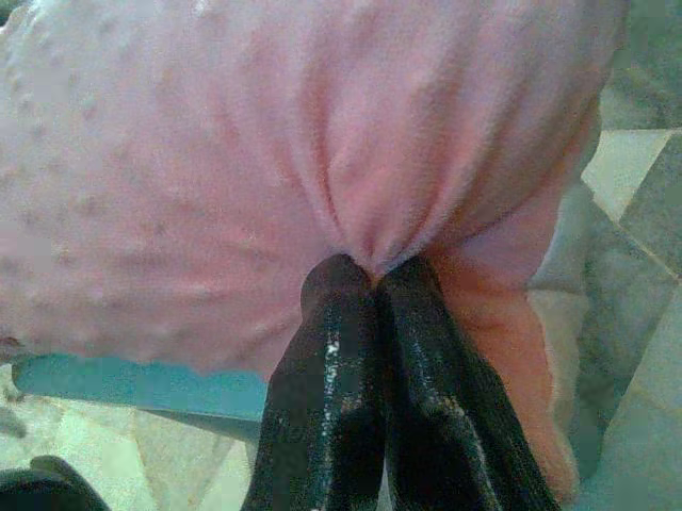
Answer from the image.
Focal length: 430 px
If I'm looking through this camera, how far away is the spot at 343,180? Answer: About 89 millimeters.
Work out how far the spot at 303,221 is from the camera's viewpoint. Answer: I'd estimate 99 millimeters.
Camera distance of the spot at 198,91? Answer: Close to 97 millimeters.
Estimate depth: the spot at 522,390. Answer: Its depth is about 99 millimeters.
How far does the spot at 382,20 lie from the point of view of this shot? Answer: Approximately 79 millimeters.
